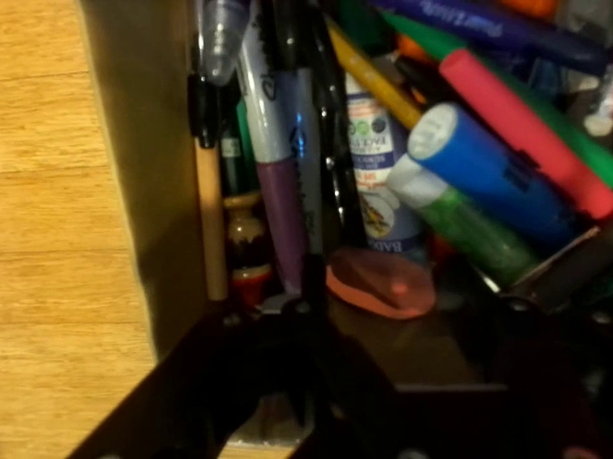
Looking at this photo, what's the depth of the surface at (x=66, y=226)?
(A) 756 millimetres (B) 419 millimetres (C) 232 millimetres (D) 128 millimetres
(A) 756 millimetres
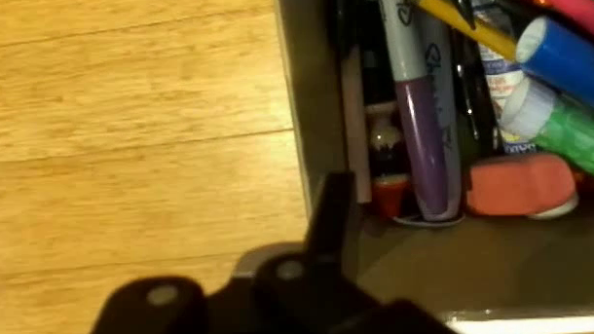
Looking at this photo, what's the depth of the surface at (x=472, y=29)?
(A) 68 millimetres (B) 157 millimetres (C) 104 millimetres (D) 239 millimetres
(D) 239 millimetres
